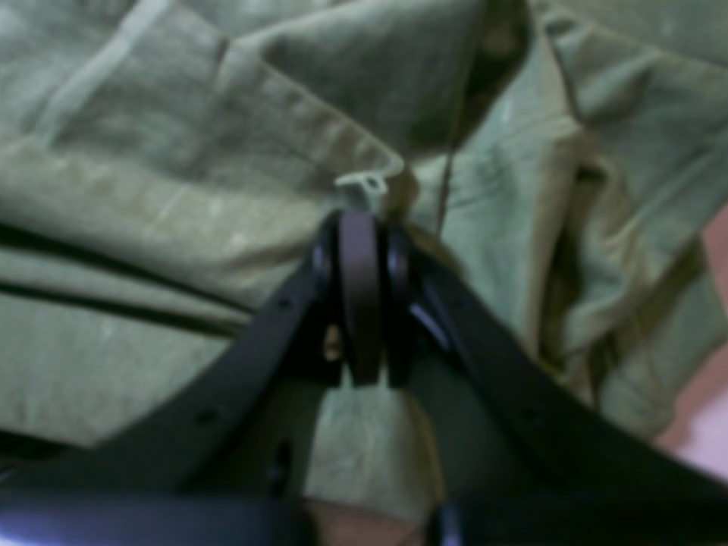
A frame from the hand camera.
Query: Where in the image can you see the t-shirt?
Result: (119,189)
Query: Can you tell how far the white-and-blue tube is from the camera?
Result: I don't see a white-and-blue tube.
Query: Find the distance between pixel (98,86) and the camera.
Result: around 4.8 inches
Query: Say the depth of the small pale tag.
Result: around 4.5 inches
Query: Order pixel (67,324) and pixel (494,330) by distance to the camera: which is closest?
Result: pixel (494,330)
